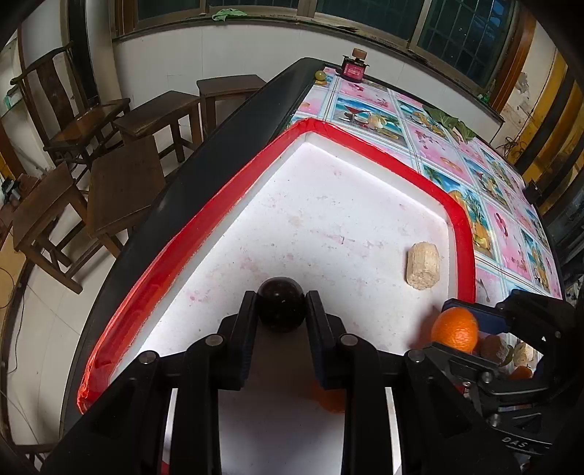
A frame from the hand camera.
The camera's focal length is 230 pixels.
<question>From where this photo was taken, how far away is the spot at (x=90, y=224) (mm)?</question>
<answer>I'd estimate 446 mm.</answer>
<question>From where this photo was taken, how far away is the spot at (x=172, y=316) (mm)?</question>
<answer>I'd estimate 118 mm.</answer>
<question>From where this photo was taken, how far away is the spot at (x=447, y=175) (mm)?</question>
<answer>I'd estimate 269 mm.</answer>
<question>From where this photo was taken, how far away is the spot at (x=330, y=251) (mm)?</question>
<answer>I'd estimate 159 mm.</answer>
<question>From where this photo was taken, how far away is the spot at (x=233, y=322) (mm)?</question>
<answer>I'd estimate 93 mm.</answer>
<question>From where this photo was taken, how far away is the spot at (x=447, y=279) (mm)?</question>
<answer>I'd estimate 165 mm.</answer>
